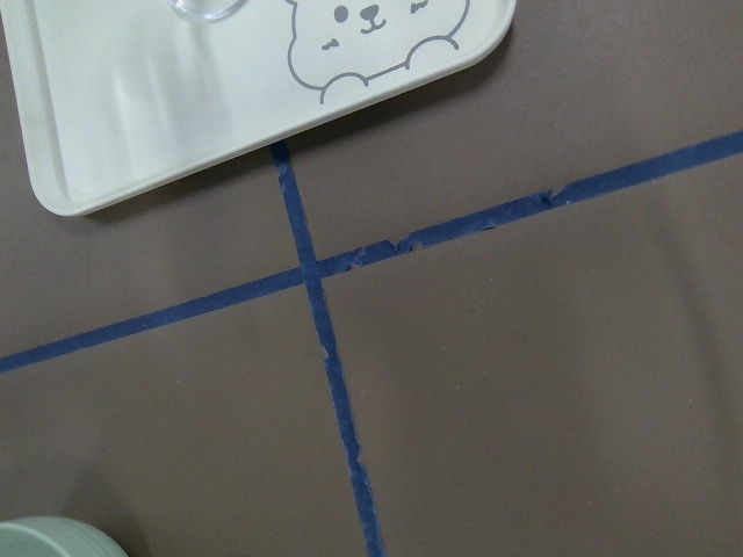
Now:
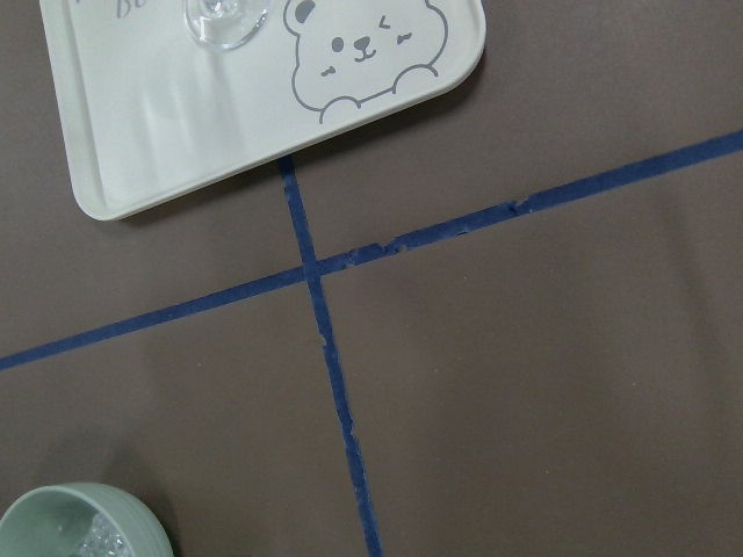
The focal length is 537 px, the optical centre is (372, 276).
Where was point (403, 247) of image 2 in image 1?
[418, 245]
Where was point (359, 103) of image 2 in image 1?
[366, 81]
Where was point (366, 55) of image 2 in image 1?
[374, 25]
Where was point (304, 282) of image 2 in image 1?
[302, 286]
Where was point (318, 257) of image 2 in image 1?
[319, 256]
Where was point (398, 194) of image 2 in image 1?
[412, 184]
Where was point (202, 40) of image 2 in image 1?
[181, 8]
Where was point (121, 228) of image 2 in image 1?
[87, 224]
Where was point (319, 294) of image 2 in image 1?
[320, 299]
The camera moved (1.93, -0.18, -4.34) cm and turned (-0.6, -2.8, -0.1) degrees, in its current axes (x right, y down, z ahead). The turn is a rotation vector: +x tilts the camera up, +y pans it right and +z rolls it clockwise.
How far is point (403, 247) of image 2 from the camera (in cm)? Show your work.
In image 1: (418, 245)
Lens distortion: small
With the camera's turn undone = (418, 245) rotated by (0.6, 2.8, 0.1) degrees = (445, 239)
Parallax in x = 445 - 403 = 42 px
Pixels from centre = 445 - 372 = 73 px
Depth = (focal length × move right - pixels from centre × move ahead) / parallax = (537 × 1.93 - 73 × (-4.34)) / 42 = (1036.41 - (-316.82)) / 42 = 1353.23 / 42 = 32.2 cm
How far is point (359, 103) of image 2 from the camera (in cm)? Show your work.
In image 1: (366, 81)
Lens distortion: small
With the camera's turn undone = (366, 81) rotated by (0.6, 2.8, 0.1) degrees = (393, 74)
Parallax in x = 393 - 359 = 34 px
Pixels from centre = 393 - 372 = 21 px
Depth = (focal length × move right - pixels from centre × move ahead) / parallax = (537 × 1.93 - 21 × (-4.34)) / 34 = (1036.41 - (-91.14)) / 34 = 1127.55 / 34 = 33.2 cm
